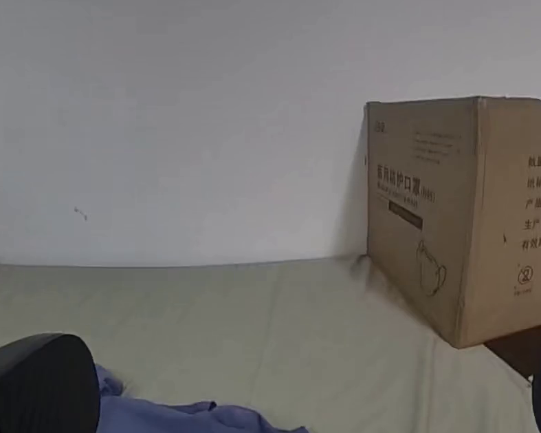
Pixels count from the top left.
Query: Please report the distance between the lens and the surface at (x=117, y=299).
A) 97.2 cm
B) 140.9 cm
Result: A
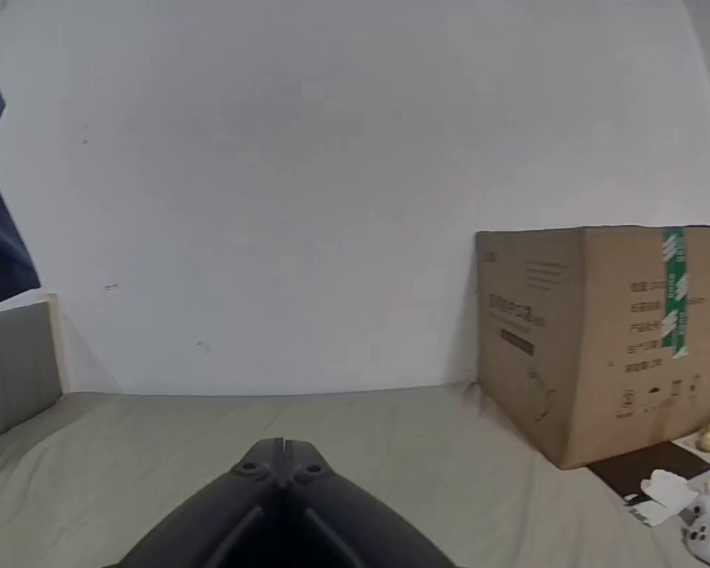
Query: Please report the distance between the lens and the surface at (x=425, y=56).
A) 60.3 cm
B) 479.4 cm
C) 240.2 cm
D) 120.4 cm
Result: D
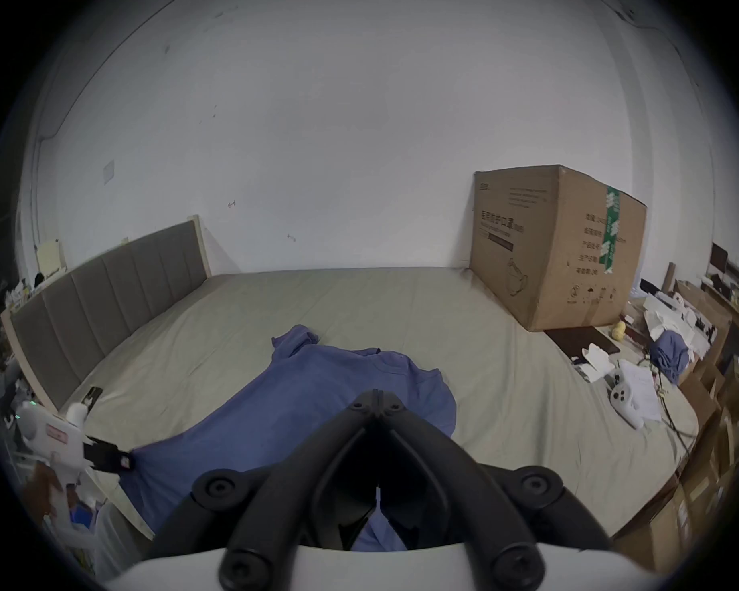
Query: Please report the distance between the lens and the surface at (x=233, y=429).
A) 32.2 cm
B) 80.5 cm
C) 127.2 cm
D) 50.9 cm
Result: A
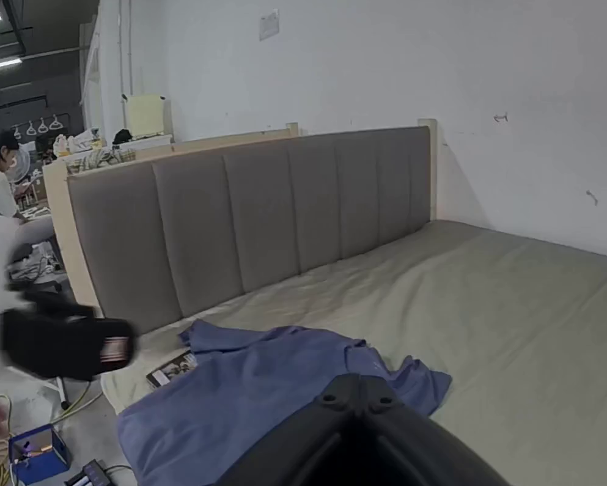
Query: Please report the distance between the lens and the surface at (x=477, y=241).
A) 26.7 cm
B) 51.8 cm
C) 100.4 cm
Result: C
